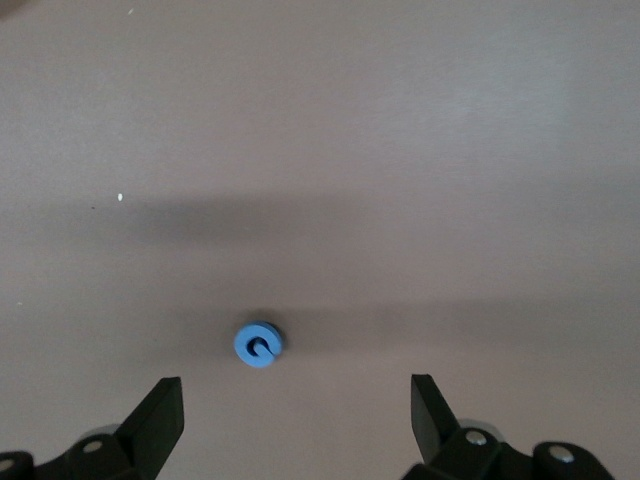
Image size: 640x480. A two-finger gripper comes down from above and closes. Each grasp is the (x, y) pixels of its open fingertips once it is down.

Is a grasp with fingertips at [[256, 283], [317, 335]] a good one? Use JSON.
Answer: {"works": false, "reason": "misses"}

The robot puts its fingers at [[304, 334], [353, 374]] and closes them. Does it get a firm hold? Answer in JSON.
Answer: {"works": false, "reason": "misses"}

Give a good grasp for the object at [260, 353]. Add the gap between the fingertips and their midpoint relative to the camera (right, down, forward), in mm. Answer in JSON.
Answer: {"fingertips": [[225, 324], [293, 357]], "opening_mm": 54, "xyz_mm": [-44, 71, 274]}

